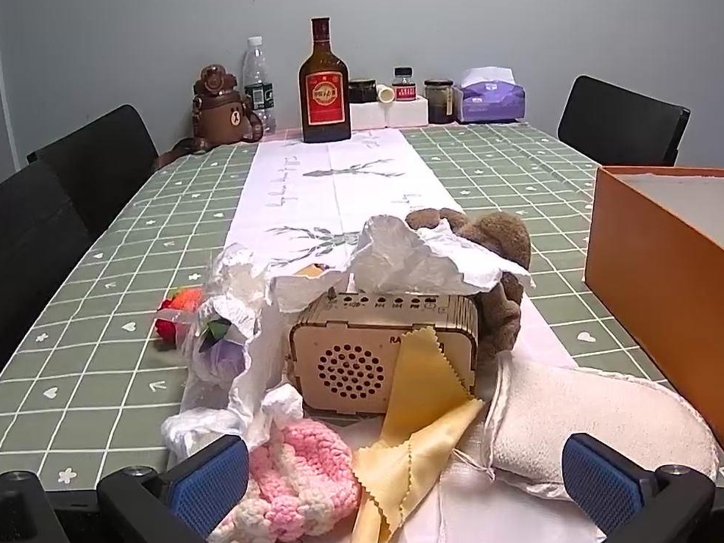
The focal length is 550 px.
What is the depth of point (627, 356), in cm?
40.6
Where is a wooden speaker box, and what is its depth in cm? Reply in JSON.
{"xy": [383, 353], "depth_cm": 32.8}
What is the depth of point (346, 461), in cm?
29.0
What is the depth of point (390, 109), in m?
1.114
